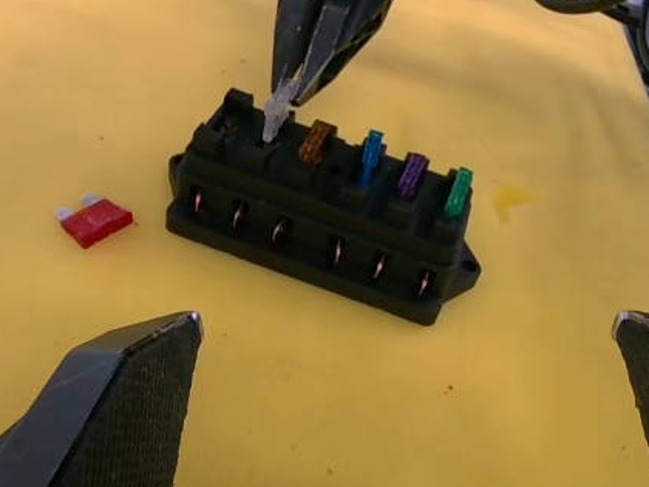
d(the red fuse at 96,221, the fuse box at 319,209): 2.9 inches
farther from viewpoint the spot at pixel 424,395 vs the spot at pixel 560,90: The spot at pixel 560,90
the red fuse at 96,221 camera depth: 7.9 inches
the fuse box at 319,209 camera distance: 7.4 inches
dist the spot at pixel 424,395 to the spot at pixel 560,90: 8.4 inches
